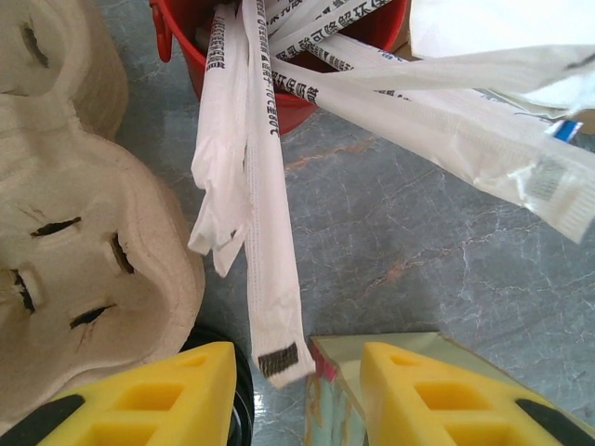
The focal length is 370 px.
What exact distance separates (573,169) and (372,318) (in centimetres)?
23.0

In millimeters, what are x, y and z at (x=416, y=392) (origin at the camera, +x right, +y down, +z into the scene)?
(22, 31, 66)

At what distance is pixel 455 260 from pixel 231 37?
0.24 m

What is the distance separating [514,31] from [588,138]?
13.8 cm

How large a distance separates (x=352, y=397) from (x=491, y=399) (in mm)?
146

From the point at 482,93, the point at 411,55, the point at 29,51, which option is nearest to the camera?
the point at 482,93

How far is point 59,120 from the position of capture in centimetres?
14.0

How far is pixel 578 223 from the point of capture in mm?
67

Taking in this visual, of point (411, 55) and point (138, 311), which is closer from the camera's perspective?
point (138, 311)

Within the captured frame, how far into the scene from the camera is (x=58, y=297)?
17.0cm

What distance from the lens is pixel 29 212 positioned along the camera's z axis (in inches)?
6.08

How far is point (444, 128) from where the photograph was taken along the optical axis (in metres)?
0.09

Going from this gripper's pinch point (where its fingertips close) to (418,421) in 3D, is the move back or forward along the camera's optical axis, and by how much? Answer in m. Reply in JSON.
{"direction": "back", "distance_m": 0.036}

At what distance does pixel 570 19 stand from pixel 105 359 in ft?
1.10

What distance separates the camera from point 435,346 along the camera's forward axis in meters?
0.26

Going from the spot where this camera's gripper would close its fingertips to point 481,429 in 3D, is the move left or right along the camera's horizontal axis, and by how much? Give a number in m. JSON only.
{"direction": "right", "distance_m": 0.029}

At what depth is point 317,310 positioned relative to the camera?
273mm

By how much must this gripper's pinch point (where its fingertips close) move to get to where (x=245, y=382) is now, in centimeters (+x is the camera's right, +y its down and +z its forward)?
(-2.9, 5.8, 11.9)

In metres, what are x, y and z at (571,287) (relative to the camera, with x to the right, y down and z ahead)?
(0.243, 0.056, 0.316)

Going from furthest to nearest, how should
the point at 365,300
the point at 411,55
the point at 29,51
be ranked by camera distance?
the point at 365,300, the point at 411,55, the point at 29,51

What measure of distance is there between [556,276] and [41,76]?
1.283 feet

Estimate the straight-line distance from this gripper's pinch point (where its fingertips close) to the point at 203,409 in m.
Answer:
0.03

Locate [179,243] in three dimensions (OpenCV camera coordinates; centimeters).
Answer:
(-4.5, 0.8, 14.7)

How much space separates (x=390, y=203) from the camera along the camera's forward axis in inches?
10.88

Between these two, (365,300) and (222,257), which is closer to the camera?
(222,257)

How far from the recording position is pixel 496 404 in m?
0.06
